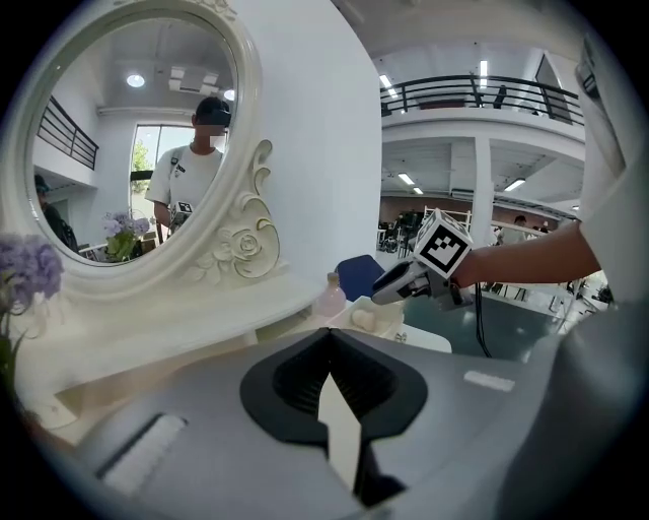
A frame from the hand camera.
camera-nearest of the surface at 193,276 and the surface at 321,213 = surface at 193,276
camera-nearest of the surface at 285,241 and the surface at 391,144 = surface at 285,241
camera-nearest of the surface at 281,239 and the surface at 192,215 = surface at 192,215
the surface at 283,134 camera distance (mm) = 306
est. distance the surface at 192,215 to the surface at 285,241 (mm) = 231
